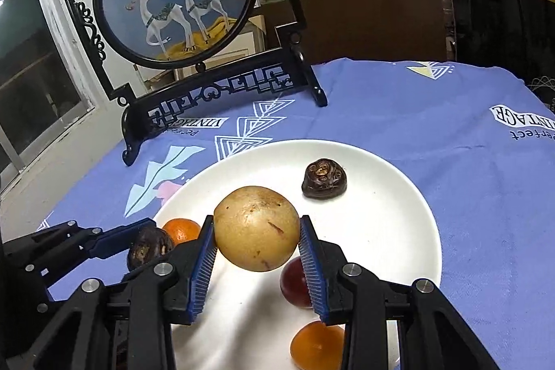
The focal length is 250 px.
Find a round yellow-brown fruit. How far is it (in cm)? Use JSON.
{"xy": [256, 228], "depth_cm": 10.4}
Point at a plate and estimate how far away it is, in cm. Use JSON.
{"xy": [400, 207], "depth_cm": 18.3}
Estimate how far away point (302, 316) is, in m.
0.154
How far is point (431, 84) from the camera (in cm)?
34.8
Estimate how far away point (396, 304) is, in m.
0.061
